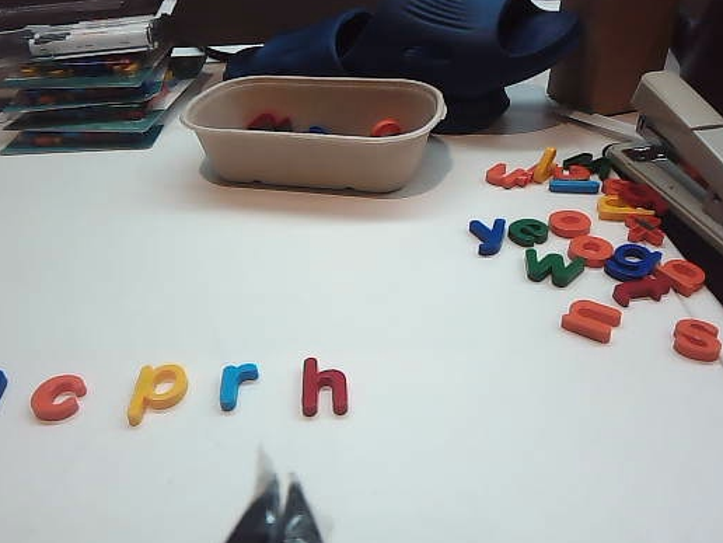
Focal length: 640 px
Input: How much left-right adjustment before the fingers are lined up with the grey stapler? Round it.
Output: 22 cm right
Input: I need the approach-axis distance from the fingertips to the grey stapler. Round it.
Output: 28 cm
